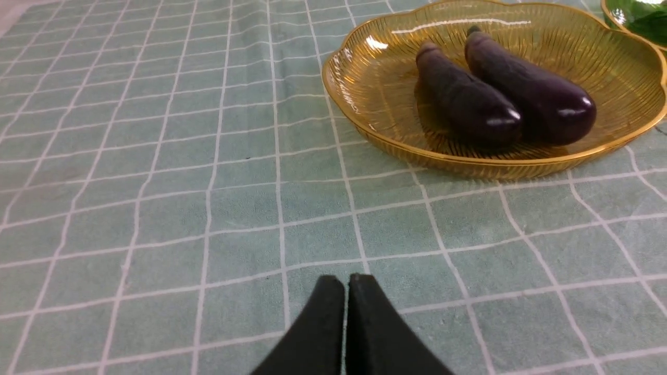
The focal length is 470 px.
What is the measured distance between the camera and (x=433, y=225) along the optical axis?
0.946ft

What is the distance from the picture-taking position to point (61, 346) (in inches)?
9.74

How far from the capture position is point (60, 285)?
27.8 centimetres

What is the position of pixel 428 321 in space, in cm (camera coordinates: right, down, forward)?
(4.7, 6.5, 24.1)

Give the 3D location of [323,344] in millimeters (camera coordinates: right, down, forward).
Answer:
(-2, 27, 83)

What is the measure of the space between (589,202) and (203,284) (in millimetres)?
238

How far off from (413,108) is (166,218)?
21.0 cm

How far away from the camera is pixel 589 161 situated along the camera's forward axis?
30.2 cm

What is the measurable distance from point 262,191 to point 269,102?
119mm

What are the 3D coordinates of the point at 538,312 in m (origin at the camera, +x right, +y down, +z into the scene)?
(0.103, 0.060, 0.240)

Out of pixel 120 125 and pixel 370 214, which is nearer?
pixel 370 214

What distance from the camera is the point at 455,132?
0.338m

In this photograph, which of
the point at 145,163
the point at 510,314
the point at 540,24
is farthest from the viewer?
the point at 540,24

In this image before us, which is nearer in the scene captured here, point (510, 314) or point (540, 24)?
point (510, 314)

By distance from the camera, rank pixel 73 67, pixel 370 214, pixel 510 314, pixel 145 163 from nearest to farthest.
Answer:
pixel 510 314 < pixel 370 214 < pixel 145 163 < pixel 73 67

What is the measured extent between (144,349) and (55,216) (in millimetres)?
139

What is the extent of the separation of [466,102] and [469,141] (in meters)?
0.027

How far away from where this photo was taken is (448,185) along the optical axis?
0.313 m

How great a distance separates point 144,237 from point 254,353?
0.382ft

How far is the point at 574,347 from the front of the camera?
226 mm

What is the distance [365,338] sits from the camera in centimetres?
8.5

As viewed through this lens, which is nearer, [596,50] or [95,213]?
[95,213]

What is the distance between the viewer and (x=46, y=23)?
60.4 centimetres
